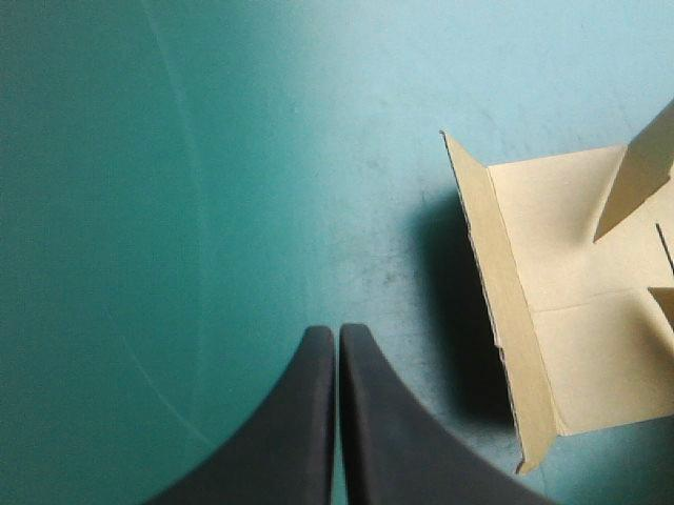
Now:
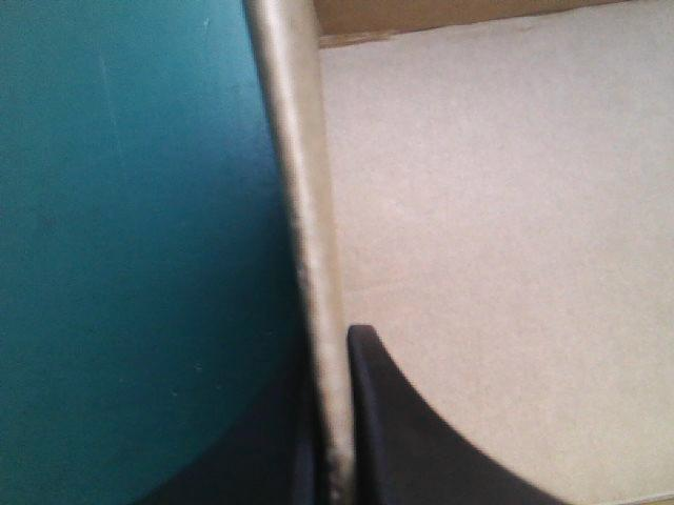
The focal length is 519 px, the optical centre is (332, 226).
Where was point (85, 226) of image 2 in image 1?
[415, 281]
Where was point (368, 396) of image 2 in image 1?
on the gripper
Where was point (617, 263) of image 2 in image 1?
out of view
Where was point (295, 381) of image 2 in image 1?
on the gripper
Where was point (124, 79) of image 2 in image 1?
[441, 204]
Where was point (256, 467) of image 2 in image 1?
on the gripper
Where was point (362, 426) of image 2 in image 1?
on the gripper
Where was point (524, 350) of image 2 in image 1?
out of view
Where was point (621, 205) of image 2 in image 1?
out of view
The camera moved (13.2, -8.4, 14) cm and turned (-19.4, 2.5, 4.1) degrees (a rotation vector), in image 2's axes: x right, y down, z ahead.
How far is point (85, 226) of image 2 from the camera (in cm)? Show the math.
In image 1: (415, 281)
Lens distortion: small
Without the rotation = (415, 281) rotated by (19.4, -2.5, -4.1) degrees = (391, 98)
Disparity in x = 391 - 85 = 306 px
Pixels from centre = 391 - 332 = 59 px
Depth = (focal length · move right - pixels from centre · move ahead) / disparity = (519 · 13.2 - 59 · 14) / 306 = (6850.8 - 826) / 306 = 6024.8 / 306 = 19.7 cm
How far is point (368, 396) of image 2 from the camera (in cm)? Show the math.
In image 1: it moves with the camera, so can't triangulate
Estimated depth ≈ 8.6 cm
